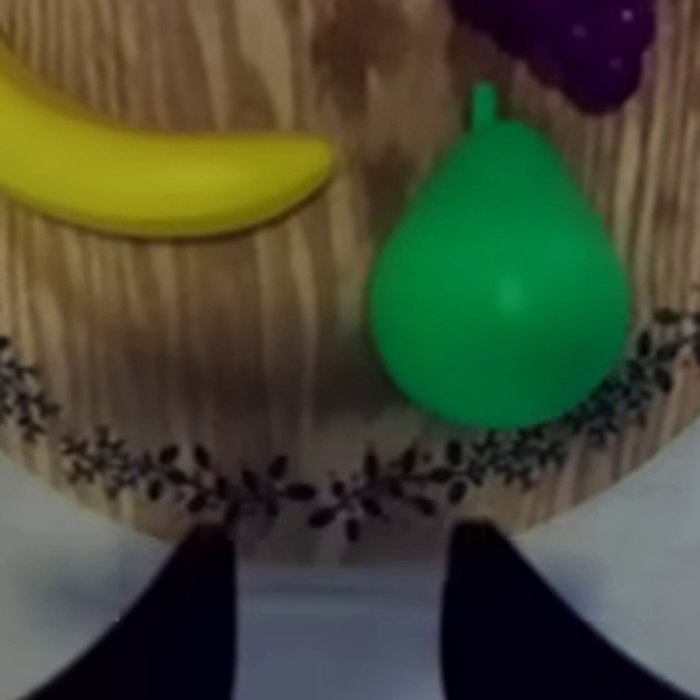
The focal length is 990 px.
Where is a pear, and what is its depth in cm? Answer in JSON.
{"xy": [498, 282], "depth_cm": 24.7}
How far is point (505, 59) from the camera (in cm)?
28.7
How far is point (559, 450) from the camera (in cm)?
30.2
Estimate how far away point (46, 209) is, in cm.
27.5
